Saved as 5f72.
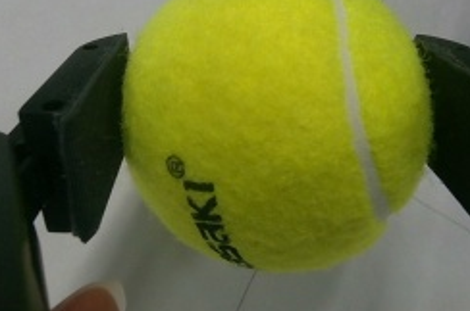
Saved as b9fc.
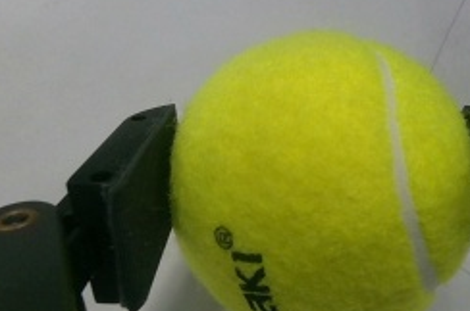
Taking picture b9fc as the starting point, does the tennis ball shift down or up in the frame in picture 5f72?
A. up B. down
A

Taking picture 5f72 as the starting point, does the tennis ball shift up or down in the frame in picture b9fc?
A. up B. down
B

